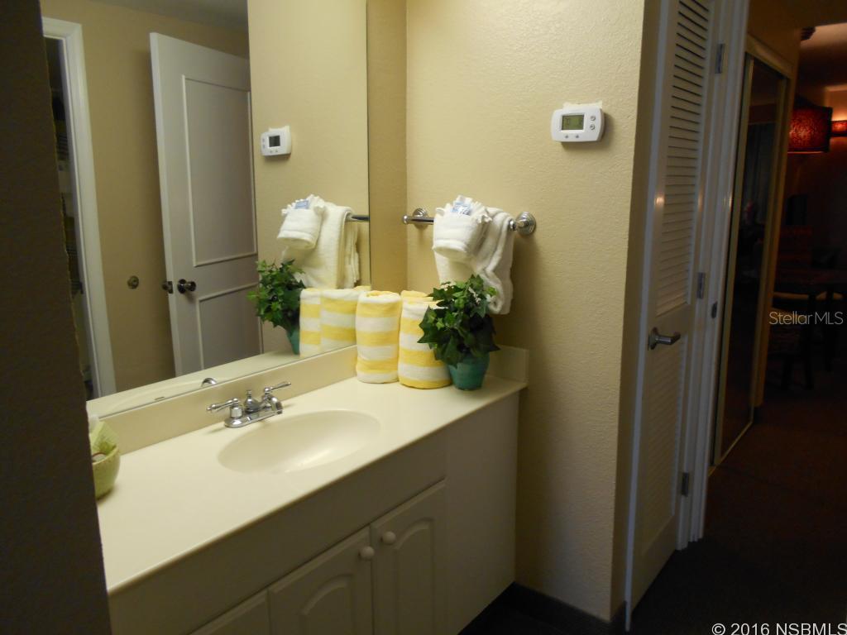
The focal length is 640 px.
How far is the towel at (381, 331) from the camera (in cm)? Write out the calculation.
Edge pixels: (379, 290), (374, 383)
True size ≈ 30.9 cm
Size in pixels = sqrt((379 - 374)^2 + (383 - 290)^2) = 93 px
Depth = focal length * true size / size in pixels = 640 * 30.9 / 93 = 212.6 cm
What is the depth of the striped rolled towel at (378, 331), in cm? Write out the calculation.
Edge pixels: (379, 291), (374, 383)
True size ≈ 30.8 cm
Size in pixels = sqrt((379 - 374)^2 + (383 - 291)^2) = 92 px
Depth = focal length * true size / size in pixels = 640 * 30.8 / 92 = 214.3 cm
